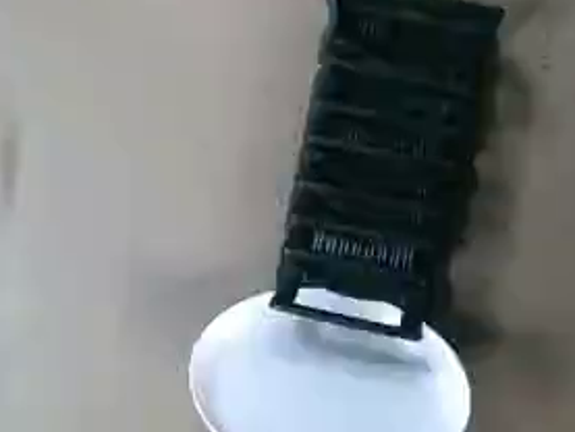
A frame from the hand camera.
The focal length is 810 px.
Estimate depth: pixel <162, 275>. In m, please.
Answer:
Maybe 0.631 meters.
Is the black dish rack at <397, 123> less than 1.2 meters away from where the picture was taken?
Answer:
yep
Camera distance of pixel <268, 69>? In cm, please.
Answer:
I'd say 60.7 centimeters.
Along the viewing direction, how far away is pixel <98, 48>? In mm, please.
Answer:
624 millimeters or so.
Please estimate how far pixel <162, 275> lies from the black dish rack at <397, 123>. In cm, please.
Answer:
Looks like 21.5 centimeters.
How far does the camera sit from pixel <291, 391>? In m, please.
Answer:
Depth: 0.538 meters.
